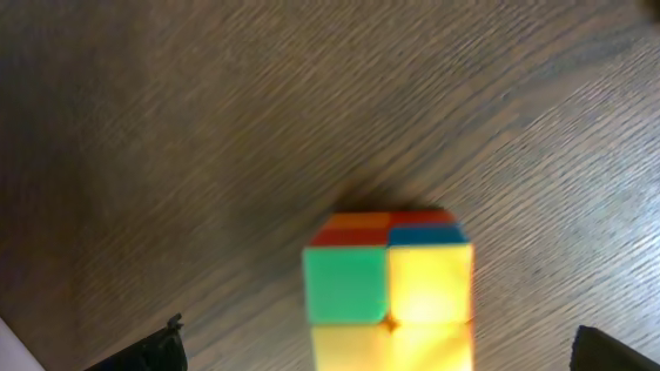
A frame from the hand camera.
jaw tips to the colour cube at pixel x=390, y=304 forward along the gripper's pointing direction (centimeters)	2
